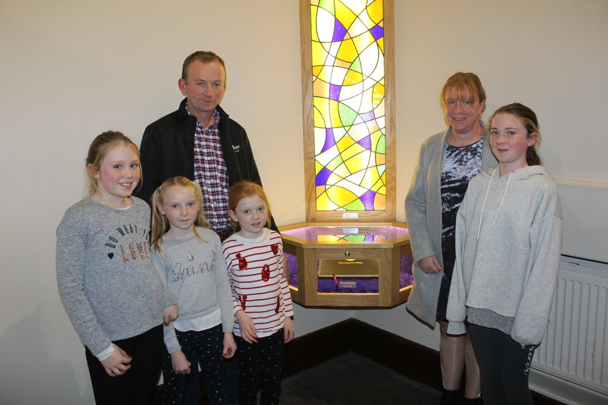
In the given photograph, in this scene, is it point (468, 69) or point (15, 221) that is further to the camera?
point (468, 69)

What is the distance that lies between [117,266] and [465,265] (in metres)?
1.30

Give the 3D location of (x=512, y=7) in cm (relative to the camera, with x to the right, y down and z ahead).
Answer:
(102, -96, 237)

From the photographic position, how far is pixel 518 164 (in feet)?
5.89

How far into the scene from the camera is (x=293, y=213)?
3.08 meters

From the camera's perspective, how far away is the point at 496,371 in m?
1.85

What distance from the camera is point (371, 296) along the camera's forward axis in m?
2.58

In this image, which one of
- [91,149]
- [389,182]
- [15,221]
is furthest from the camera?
[389,182]

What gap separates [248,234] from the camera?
2.14 metres

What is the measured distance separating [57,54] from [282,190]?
1.42m

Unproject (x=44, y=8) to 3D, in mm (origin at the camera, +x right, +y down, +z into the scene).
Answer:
(-1102, -826, 2047)

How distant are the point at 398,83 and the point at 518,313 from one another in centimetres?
174

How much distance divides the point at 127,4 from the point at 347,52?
4.29ft

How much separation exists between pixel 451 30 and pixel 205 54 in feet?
4.57

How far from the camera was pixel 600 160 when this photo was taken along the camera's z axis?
2.12 metres

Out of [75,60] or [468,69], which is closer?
[75,60]

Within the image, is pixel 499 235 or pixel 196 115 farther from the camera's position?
pixel 196 115

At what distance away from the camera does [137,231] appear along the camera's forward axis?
1.75 m

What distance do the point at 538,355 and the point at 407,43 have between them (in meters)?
1.87

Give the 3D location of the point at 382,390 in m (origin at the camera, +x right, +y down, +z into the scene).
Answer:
(0.46, 1.12, 2.86)

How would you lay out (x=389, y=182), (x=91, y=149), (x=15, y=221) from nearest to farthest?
(x=91, y=149)
(x=15, y=221)
(x=389, y=182)

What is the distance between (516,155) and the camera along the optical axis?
177 centimetres

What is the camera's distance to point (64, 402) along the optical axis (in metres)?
2.21
